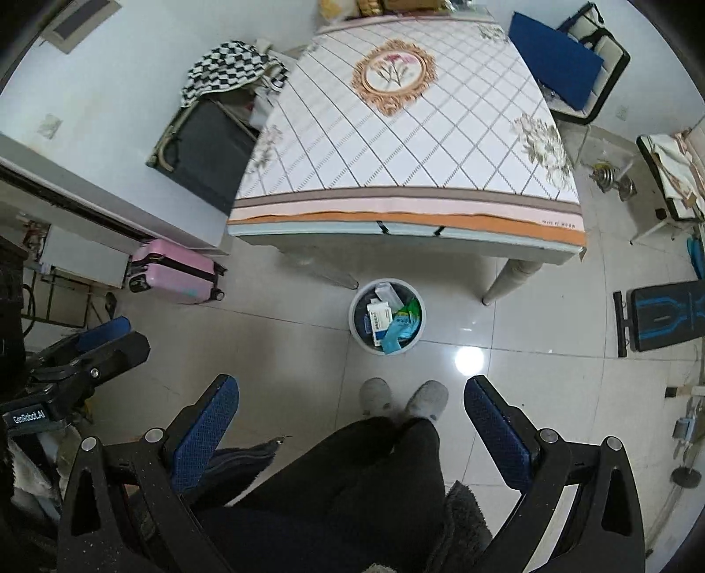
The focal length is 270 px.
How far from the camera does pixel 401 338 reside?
79.7 centimetres

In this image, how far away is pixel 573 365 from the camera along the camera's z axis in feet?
2.699

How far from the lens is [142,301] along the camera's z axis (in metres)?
1.663

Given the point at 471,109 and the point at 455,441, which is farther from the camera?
the point at 455,441

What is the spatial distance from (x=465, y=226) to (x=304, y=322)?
940 millimetres

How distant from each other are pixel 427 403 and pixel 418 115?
0.908m

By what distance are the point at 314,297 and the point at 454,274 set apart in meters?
0.615

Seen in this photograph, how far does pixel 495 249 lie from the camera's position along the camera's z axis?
393 millimetres

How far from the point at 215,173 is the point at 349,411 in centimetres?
124.0

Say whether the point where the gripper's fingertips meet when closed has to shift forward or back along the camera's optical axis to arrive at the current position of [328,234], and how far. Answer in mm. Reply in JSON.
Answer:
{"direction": "forward", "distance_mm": 328}

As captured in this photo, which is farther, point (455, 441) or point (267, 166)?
point (455, 441)

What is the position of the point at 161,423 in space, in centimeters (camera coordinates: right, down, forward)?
(-130.6, 85.2, 140.0)

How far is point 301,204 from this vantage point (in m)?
0.471

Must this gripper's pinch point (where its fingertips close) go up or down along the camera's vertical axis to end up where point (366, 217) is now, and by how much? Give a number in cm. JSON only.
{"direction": "up", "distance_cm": 16.9}

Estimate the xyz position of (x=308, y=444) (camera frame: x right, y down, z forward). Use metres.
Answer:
(-0.190, 0.654, 1.099)

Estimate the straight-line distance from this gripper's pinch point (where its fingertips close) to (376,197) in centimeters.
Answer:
36.5

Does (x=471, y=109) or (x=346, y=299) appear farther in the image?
(x=346, y=299)

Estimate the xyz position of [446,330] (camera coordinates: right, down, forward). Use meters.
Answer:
(0.381, 0.120, 1.023)

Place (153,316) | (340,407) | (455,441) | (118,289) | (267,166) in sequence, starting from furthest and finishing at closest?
1. (118,289)
2. (153,316)
3. (340,407)
4. (455,441)
5. (267,166)

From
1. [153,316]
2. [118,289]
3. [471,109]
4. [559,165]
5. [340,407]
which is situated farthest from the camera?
[118,289]

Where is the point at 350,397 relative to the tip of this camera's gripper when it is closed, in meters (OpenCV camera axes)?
(-0.001, 0.371, 0.956)

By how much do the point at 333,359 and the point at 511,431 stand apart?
109.3 cm

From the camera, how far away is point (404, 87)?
1.518 feet

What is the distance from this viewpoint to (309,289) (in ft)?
4.049

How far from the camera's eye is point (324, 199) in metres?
0.458

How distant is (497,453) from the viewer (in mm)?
78

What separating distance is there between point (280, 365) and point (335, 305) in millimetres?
381
